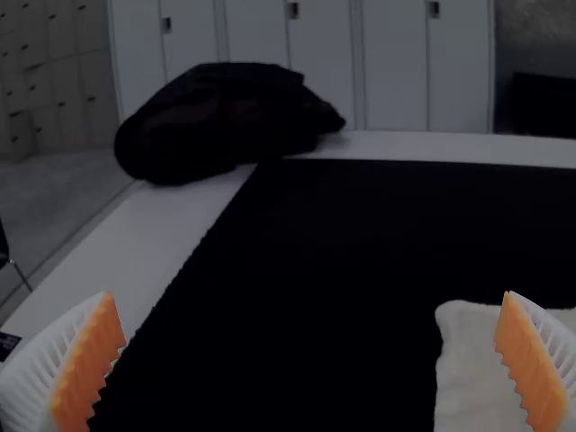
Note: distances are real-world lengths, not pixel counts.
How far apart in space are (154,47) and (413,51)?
199.3cm

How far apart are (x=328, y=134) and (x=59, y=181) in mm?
3108

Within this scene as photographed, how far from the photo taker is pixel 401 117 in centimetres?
351.9

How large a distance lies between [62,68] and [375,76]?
107.64 inches

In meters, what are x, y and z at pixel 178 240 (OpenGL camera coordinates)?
(-0.184, -0.021, -0.654)

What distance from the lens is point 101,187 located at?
127.15 inches

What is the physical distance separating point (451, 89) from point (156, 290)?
3220 millimetres

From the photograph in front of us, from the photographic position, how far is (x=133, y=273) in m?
0.580

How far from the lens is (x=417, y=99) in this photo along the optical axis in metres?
3.434

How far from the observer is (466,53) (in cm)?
319.7

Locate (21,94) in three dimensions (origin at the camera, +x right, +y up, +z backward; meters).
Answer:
(-2.839, 1.268, -3.824)

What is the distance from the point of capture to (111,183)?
3.291 metres

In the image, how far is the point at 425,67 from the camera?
330.7 centimetres

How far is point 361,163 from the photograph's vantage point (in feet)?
2.838

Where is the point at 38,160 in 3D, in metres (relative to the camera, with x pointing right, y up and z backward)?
(-2.675, 0.624, -4.070)

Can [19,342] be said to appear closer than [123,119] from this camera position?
Yes

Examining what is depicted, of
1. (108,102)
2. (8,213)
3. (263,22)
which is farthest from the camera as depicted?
(108,102)

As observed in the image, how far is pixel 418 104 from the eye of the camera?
11.321 ft

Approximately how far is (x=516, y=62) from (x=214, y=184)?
3568mm

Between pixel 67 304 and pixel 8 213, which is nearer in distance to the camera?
pixel 67 304

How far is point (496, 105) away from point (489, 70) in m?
0.597

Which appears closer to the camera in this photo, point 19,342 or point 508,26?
point 19,342

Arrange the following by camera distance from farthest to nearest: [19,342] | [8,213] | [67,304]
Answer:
[8,213] → [67,304] → [19,342]
